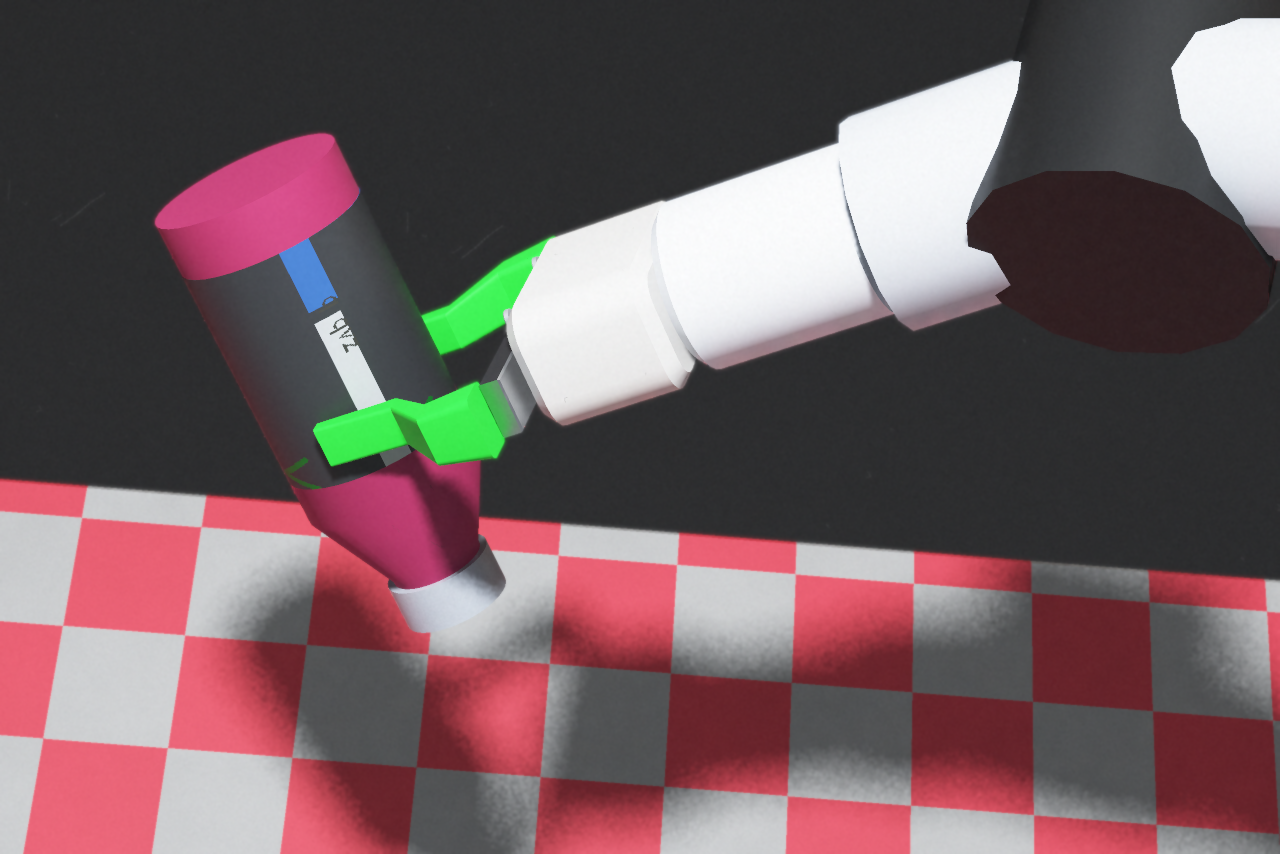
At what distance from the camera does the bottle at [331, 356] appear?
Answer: 732 mm
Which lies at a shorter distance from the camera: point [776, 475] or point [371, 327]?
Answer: point [371, 327]
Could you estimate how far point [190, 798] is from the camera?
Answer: 999 mm
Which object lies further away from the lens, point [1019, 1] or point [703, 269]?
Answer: point [1019, 1]
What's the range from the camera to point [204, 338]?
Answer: 2102 mm
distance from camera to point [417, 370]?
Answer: 746 mm
